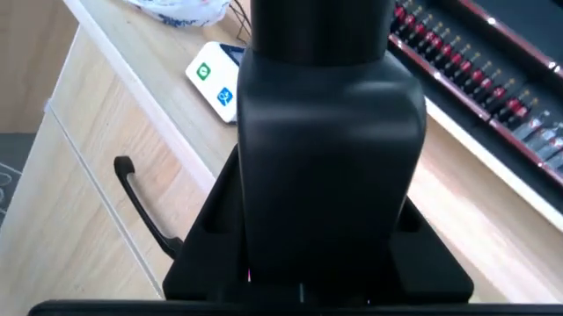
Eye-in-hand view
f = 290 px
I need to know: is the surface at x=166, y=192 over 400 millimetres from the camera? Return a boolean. False
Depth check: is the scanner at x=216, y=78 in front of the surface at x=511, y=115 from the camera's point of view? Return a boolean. True
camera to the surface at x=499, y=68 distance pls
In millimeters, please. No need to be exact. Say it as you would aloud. One thousand six hundred seventy-seven millimetres.
